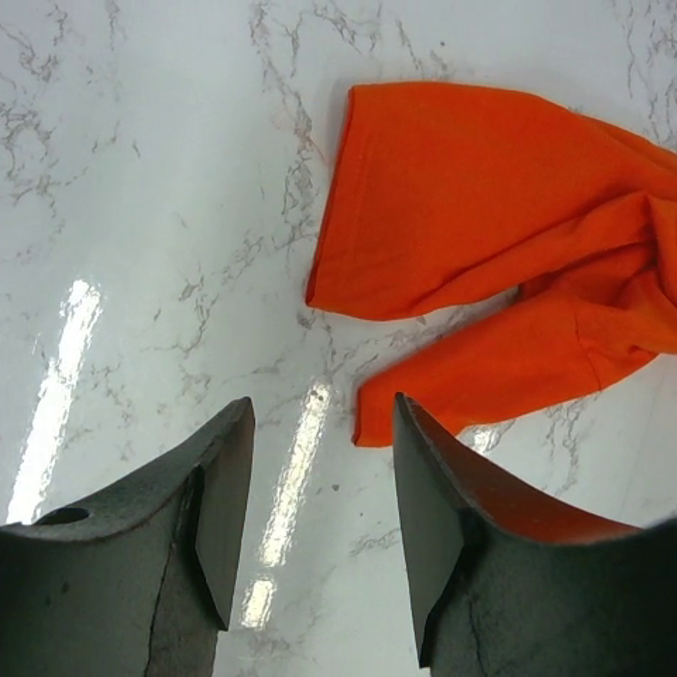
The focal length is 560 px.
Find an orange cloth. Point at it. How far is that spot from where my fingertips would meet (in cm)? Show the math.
Where the fingertips would meet: at (320, 409), depth ≈ 14.9 cm
Orange cloth: at (474, 193), depth ≈ 34.6 cm
Forward = object depth - fingertip depth = 34.6 - 14.9 = 19.7 cm
Right of the fingertips ≈ 9.4 cm
Down from the fingertips ≈ -11.1 cm
Distance = √(forward² + right² + down²) = √(19.7² + 9.4² + (-11.1)²) = 24.5 cm
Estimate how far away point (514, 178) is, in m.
0.35
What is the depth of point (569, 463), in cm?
41.6
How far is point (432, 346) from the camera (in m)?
0.36
